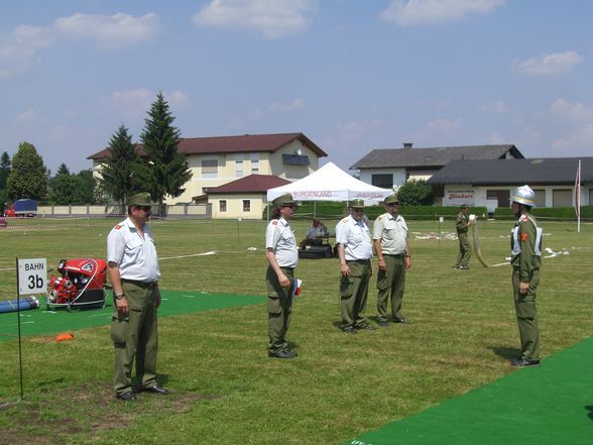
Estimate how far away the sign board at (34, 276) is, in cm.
744.5
